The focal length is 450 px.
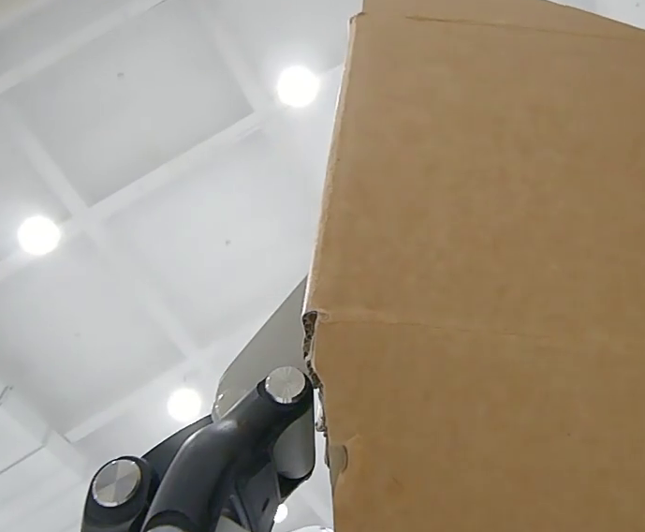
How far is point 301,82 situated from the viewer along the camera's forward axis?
3.08 metres

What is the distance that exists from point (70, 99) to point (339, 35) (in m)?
1.86

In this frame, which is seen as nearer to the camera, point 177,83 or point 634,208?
point 634,208

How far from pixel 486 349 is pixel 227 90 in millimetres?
3338

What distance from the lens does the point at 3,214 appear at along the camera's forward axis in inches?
132.00

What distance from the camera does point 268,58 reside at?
3031 mm

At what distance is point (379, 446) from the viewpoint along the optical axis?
0.06 metres

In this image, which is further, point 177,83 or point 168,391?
point 168,391

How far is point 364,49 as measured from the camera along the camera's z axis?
96mm

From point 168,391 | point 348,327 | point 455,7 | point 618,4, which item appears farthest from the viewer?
point 168,391

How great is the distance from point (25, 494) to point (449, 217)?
209.84 inches

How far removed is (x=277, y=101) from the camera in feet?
10.27

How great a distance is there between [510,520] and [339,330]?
32 mm

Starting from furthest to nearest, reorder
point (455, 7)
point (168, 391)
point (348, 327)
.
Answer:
point (168, 391) > point (455, 7) > point (348, 327)

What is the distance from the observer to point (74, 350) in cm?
374.3

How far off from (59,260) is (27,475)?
2084 mm

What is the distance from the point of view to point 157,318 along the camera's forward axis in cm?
365.5

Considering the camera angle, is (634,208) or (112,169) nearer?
(634,208)

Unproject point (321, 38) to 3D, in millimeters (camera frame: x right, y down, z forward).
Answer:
(-39, -1495, 3007)

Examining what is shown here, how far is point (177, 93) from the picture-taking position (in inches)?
122.15

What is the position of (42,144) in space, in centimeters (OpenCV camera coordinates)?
(-196.3, -81.7, 319.5)

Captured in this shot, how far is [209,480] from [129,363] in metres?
4.14

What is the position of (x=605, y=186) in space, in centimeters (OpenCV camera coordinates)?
(4.6, -1.2, 7.1)
